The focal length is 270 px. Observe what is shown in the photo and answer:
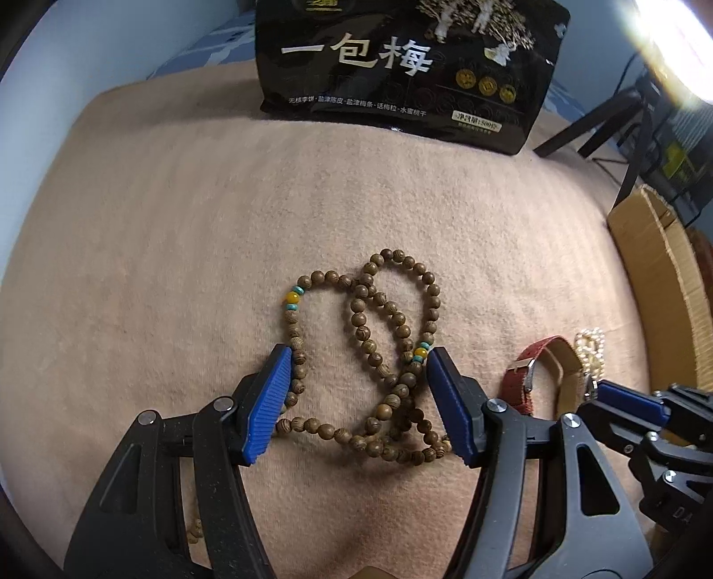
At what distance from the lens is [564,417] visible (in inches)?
2.39

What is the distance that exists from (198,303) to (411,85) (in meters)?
0.21

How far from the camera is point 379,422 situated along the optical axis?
104mm

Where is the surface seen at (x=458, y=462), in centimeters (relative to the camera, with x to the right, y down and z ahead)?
(4.9, 8.8, 10.4)

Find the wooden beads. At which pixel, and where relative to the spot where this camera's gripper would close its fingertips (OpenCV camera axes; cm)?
[379, 352], offset (1.0, -0.2, -0.7)

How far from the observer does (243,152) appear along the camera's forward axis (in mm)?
166

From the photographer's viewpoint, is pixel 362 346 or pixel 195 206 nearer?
pixel 362 346

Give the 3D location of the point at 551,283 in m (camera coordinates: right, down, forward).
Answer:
(0.132, 0.002, 0.153)

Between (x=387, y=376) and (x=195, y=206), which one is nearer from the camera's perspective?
(x=387, y=376)

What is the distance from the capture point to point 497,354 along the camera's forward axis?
0.423 feet

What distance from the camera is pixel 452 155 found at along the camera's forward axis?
0.630 ft

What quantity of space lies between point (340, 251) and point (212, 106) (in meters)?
0.20

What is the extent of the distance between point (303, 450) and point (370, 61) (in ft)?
0.80

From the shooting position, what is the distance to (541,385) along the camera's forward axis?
123 mm

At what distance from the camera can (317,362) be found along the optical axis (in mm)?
118

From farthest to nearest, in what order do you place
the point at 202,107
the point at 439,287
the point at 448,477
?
the point at 202,107
the point at 439,287
the point at 448,477

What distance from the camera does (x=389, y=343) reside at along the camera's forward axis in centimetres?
12.6

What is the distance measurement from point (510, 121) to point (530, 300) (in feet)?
0.51
